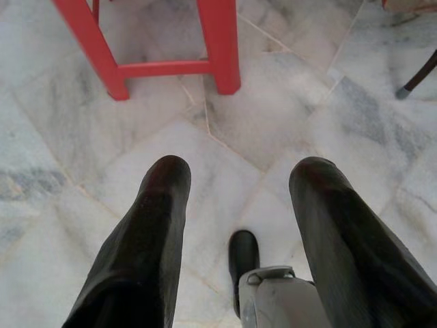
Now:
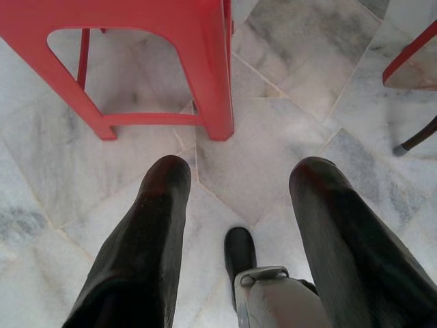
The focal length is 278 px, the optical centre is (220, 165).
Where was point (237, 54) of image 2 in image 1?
[239, 13]
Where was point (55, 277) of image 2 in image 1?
[77, 230]
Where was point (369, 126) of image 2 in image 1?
[371, 73]
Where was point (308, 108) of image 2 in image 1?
[311, 59]
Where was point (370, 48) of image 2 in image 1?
[367, 0]
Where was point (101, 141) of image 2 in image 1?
[114, 102]
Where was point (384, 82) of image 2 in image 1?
[384, 5]
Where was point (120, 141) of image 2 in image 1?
[133, 100]
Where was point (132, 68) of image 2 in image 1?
[140, 32]
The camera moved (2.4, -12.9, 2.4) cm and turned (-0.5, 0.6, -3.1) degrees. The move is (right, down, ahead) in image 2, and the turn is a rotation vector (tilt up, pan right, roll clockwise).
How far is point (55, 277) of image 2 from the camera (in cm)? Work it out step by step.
In image 1: (77, 230)
Lens distortion: small
Corrected for the turn = (77, 230) rotated by (0.5, -0.6, 3.1) degrees = (70, 220)
Disparity in y = 220 − 277 = -57 px
Pixels from centre = 220 − 165 = 55 px
Depth = (focal length × move down − pixels from centre × move ahead) / disparity = (278 × (-12.9) − 55 × 2.4) / (-57) = (-3586.2 − 132) / (-57) = -3718.2 / (-57) = 65.2 cm
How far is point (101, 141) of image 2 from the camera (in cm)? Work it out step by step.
In image 1: (114, 102)
Lens distortion: small
Corrected for the turn = (114, 102) rotated by (0.5, -0.6, 3.1) degrees = (114, 93)
Disparity in y = 93 − 141 = -48 px
Pixels from centre = 93 − 165 = -72 px
Depth = (focal length × move down − pixels from centre × move ahead) / disparity = (278 × (-12.9) − (-72) × 2.4) / (-48) = (-3586.2 − (-172.8)) / (-48) = -3413.4 / (-48) = 71.1 cm
